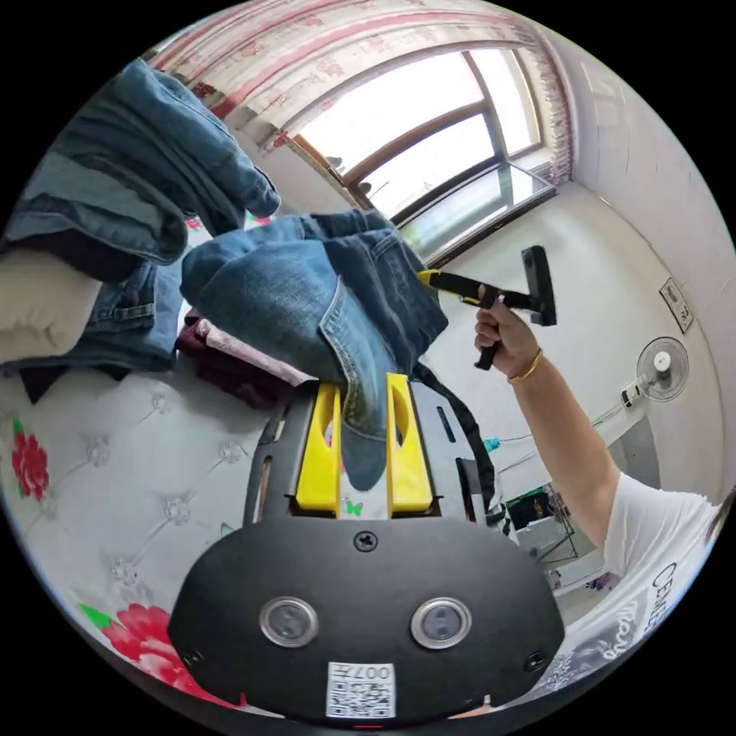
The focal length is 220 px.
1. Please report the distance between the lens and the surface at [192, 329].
22.9 centimetres
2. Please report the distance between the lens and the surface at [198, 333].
22.9 centimetres
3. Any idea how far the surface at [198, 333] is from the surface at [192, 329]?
1.4 centimetres
